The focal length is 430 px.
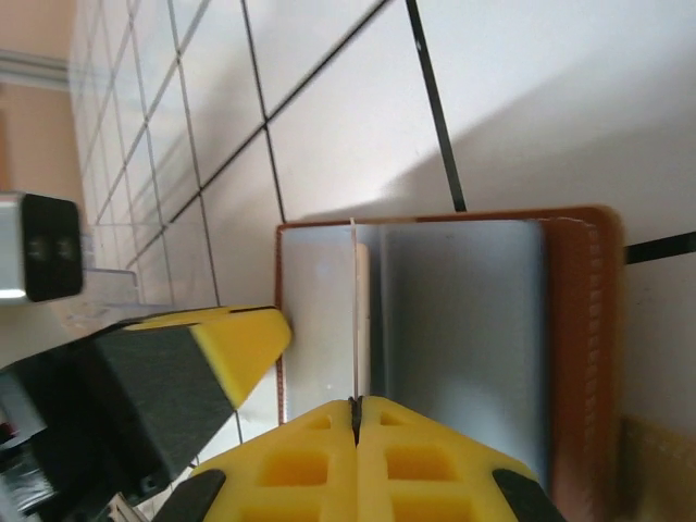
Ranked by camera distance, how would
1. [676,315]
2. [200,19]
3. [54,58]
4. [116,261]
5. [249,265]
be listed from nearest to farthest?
[676,315]
[249,265]
[200,19]
[116,261]
[54,58]

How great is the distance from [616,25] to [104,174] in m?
0.583

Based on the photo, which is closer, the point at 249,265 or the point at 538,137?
the point at 538,137

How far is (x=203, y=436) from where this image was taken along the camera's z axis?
6.16 inches

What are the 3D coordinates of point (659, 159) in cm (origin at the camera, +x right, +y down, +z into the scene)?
(6.4, -2.2, 8.7)

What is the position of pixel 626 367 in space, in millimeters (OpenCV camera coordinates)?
(63, 23, 95)

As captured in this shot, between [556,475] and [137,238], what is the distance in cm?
43.7

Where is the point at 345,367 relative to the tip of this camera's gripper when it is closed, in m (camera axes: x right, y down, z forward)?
(-0.003, 0.002, 0.062)

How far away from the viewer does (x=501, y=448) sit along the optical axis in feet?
0.352

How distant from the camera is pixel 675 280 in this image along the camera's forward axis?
0.087m

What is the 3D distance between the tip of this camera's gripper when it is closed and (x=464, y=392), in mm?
37

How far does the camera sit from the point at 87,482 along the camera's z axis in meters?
0.154

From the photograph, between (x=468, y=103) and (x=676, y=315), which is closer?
(x=676, y=315)

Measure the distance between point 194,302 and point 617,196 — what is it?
0.286 meters

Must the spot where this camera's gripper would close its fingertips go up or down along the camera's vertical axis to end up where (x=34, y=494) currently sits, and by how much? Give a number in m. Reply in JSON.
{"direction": "down", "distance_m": 0.037}

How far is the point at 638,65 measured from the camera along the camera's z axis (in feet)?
0.292

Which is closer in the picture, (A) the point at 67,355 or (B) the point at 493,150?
(B) the point at 493,150

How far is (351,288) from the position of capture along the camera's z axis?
151 mm

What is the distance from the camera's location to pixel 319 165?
180 millimetres

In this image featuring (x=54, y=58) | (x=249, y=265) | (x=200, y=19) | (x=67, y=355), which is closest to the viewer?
(x=67, y=355)

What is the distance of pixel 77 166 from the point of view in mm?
730

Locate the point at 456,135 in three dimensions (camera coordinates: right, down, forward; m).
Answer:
(0.032, -0.038, 0.126)

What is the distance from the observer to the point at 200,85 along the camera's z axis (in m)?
0.273

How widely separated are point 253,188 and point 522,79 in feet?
0.500

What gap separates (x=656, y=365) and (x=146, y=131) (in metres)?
0.405

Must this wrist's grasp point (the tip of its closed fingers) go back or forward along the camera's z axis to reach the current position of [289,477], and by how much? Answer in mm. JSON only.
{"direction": "back", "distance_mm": 21}
